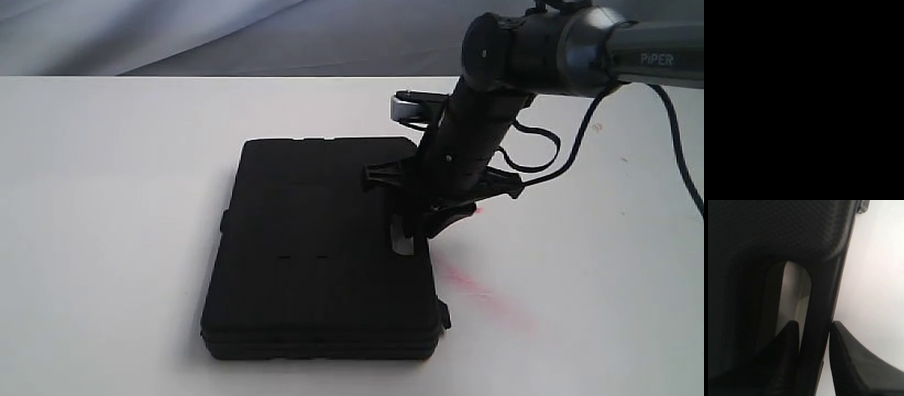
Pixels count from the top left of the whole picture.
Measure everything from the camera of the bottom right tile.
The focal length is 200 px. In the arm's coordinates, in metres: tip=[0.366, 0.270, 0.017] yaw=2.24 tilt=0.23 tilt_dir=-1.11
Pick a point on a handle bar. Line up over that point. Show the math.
Handle bar: pixel (822, 298)
Spot straight below the gripper: (814, 346)
Error right in the picture ≈ 0.004 m
Error up in the picture ≈ 0.033 m
Picture right, in the arm's axes = (cos(yaw), sin(yaw)) = (cos(2.24), sin(2.24)) = (-0.620, 0.784)
Picture up, in the arm's axes = (-sin(yaw), cos(yaw)) = (-0.784, -0.620)
Move = error right × picture right + error up × picture up = 0.004 × (-0.620, 0.784) + 0.033 × (-0.784, -0.620) = (-0.028, -0.017) m
Goal = tip + move = (0.366, 0.270) + (-0.028, -0.017) = (0.338, 0.253) m
Length of the move = √((-0.028)² + (-0.017)²) = 0.033 m
Lined up already (within 0.02 m)? 0.033 ≥ 0.02, so no
